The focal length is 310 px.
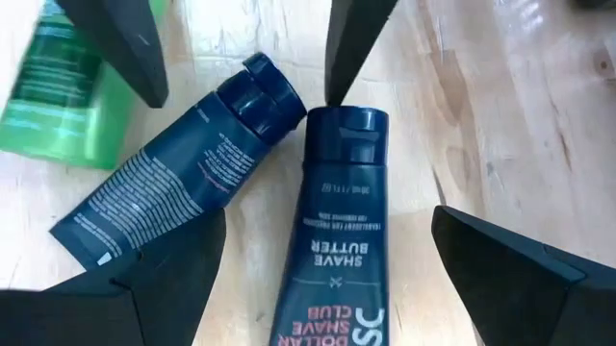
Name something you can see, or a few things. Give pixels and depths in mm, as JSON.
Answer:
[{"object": "shave butter tube", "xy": [331, 239], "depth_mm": 100}]

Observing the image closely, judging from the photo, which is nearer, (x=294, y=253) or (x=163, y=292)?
(x=163, y=292)

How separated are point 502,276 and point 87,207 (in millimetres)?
133

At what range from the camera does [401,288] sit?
0.391 ft

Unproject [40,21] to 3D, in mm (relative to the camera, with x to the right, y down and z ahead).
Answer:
(-91, -51, 106)

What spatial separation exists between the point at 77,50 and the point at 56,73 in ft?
0.033

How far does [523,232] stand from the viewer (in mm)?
123

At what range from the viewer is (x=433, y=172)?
0.126 m

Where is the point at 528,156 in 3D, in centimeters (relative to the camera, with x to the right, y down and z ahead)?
(9.1, -0.6, 12.7)

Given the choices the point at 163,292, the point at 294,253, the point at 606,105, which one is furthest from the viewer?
the point at 606,105

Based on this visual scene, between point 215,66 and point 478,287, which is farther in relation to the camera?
point 215,66

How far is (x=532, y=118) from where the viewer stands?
13.0 cm

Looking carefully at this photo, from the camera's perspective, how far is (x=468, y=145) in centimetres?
12.8

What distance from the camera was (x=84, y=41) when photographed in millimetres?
103

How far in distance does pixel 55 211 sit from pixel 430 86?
15.9cm

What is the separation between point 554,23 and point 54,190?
22.1 centimetres

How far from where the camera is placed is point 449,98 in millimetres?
131

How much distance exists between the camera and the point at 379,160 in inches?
4.04
